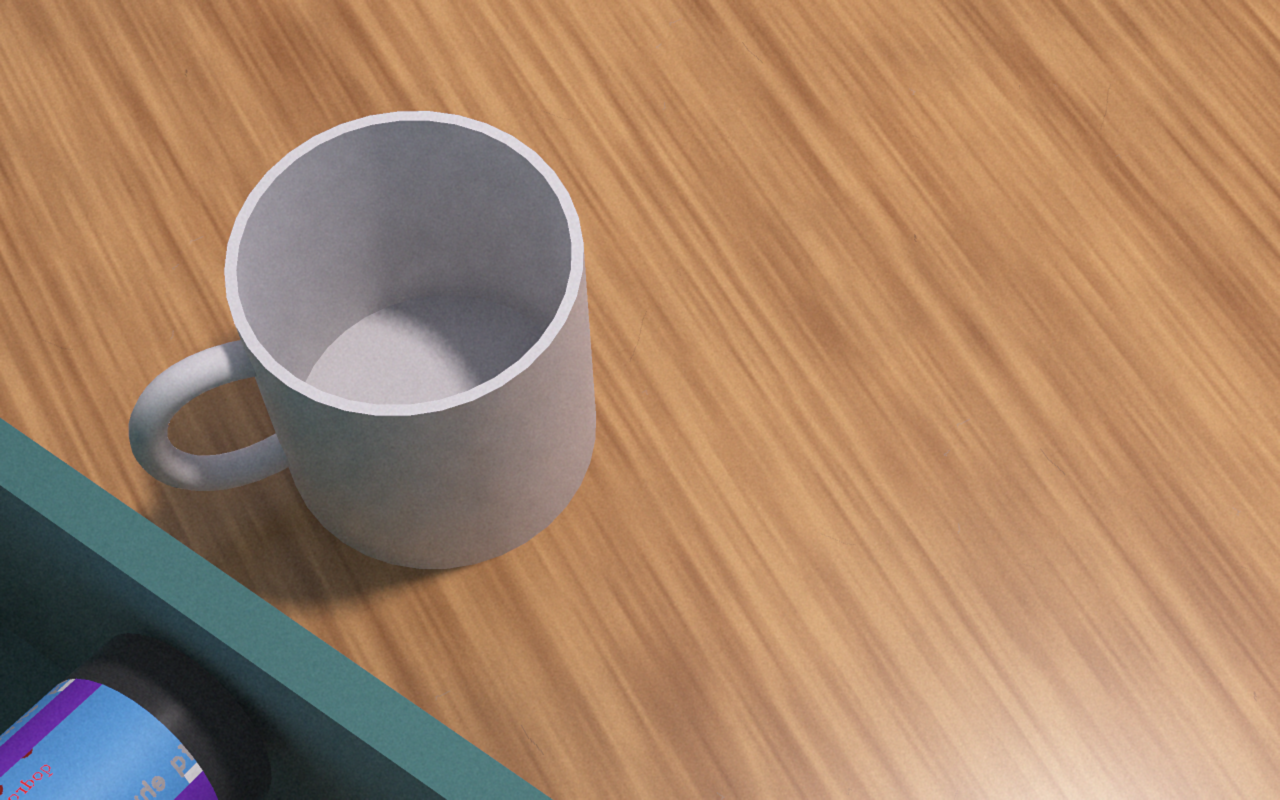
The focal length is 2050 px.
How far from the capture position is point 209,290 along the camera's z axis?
624mm

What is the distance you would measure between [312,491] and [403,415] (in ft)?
0.255

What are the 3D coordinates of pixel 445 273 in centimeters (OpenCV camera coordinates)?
(-5.8, -3.7, 60.6)

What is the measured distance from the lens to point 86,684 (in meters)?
0.410

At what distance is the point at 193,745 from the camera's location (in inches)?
15.98

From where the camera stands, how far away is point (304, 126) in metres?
0.652

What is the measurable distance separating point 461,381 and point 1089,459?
18.4 centimetres

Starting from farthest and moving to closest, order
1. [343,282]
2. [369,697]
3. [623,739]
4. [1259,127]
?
[1259,127]
[343,282]
[623,739]
[369,697]

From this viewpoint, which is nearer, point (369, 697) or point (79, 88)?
point (369, 697)

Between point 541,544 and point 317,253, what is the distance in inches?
4.07

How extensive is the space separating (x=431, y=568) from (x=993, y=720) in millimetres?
162

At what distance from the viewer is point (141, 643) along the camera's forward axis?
41.8cm

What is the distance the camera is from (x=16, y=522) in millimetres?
426

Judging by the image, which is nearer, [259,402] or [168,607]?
[168,607]

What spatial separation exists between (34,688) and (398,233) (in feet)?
0.529

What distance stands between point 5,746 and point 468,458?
0.515ft

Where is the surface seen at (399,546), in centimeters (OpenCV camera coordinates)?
(-6.7, 4.1, 56.7)

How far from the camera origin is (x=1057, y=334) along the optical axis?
612 mm

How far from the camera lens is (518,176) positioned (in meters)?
0.544

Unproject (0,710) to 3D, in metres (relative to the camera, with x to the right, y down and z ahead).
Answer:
(-0.174, 0.085, 0.558)

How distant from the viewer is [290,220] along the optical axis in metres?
0.549

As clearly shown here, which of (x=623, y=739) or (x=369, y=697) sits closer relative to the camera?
(x=369, y=697)

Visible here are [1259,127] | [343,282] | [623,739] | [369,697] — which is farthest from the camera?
[1259,127]
